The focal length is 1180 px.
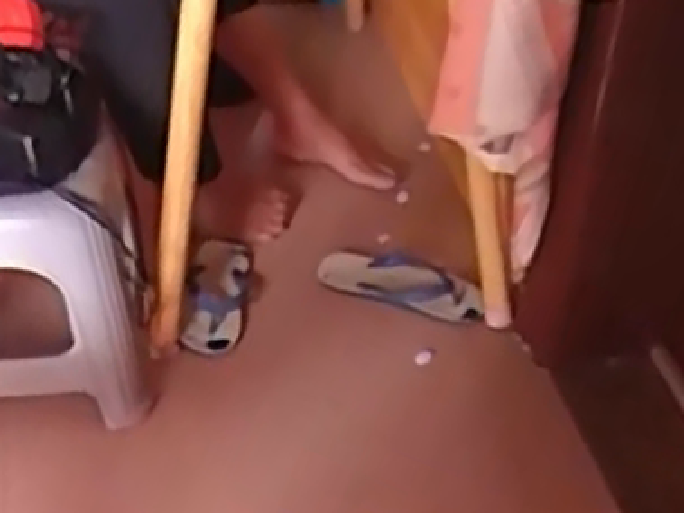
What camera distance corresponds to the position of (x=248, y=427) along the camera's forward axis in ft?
5.113

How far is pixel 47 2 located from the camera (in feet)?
4.979

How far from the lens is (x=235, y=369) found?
159.2 centimetres

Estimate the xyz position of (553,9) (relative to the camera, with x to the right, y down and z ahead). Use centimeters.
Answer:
(21.6, -24.7, 124.5)

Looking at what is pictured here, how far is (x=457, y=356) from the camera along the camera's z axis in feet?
5.292

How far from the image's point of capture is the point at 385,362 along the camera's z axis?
162.0 cm

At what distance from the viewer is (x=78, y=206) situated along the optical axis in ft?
4.288

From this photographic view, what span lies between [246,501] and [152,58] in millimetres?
565

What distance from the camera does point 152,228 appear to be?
1585 millimetres

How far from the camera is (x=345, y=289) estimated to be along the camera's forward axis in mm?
1714

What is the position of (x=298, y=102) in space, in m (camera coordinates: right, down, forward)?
(-0.069, -0.239, 1.925)

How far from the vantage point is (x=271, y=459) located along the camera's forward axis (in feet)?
5.031

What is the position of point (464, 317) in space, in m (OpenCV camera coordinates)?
(0.173, 0.088, 1.661)

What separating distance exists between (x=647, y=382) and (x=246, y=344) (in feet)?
1.879

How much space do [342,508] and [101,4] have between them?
688mm
